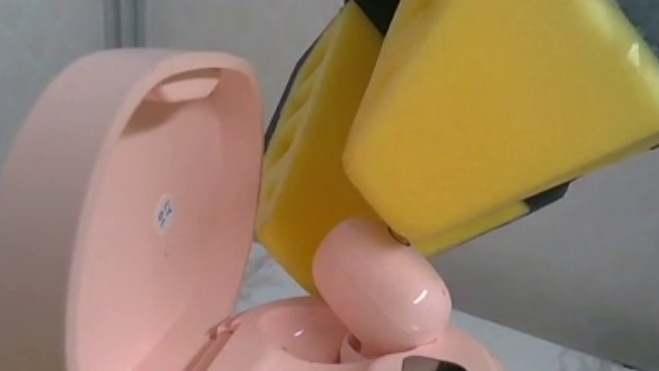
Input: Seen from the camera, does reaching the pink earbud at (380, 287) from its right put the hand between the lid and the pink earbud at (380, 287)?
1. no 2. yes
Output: 1.
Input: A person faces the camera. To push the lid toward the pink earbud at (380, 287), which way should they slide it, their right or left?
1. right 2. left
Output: 2.
